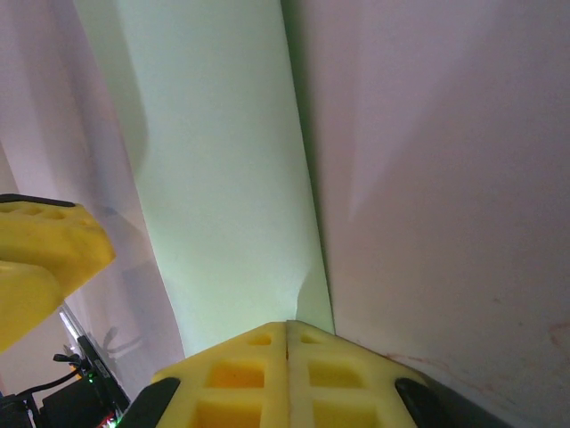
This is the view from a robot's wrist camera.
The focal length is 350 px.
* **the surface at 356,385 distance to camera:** 2.8 inches.
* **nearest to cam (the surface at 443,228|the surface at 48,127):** The surface at 443,228.
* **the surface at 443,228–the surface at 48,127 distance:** 10.9 inches.
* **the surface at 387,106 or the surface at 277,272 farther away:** The surface at 277,272.
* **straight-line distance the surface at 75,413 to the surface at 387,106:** 19.0 inches.
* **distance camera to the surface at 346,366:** 2.8 inches.
